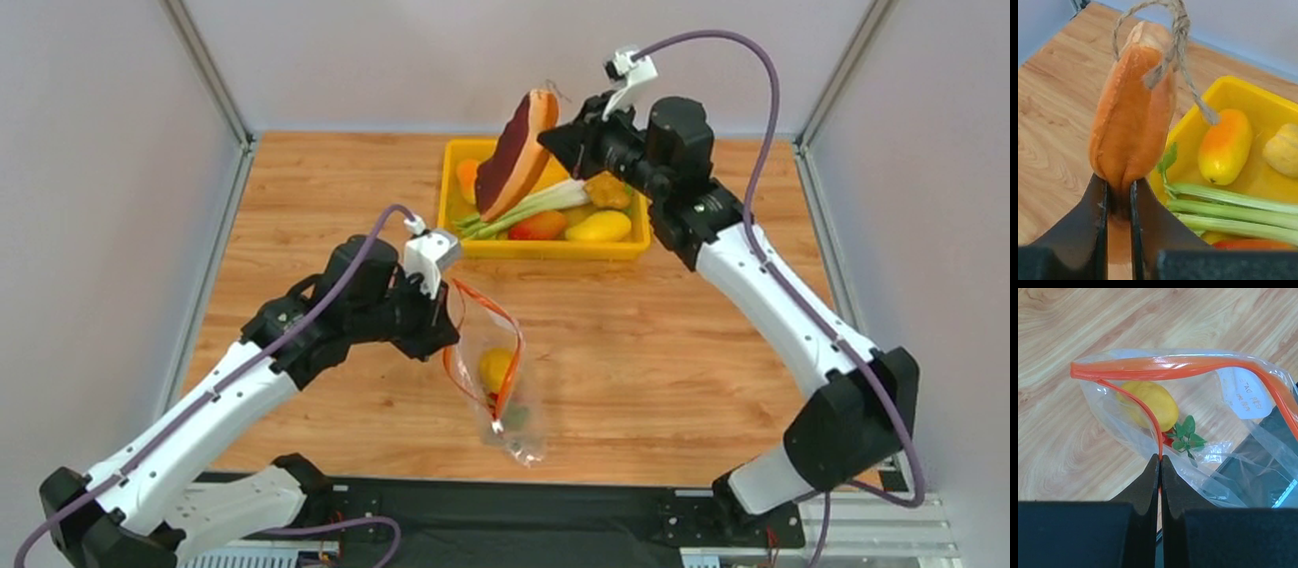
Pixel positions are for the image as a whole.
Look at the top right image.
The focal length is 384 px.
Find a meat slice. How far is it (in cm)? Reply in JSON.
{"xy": [1129, 119], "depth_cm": 11.0}
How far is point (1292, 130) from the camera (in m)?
0.454
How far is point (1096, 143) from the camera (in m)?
0.116
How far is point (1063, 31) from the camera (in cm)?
79.8
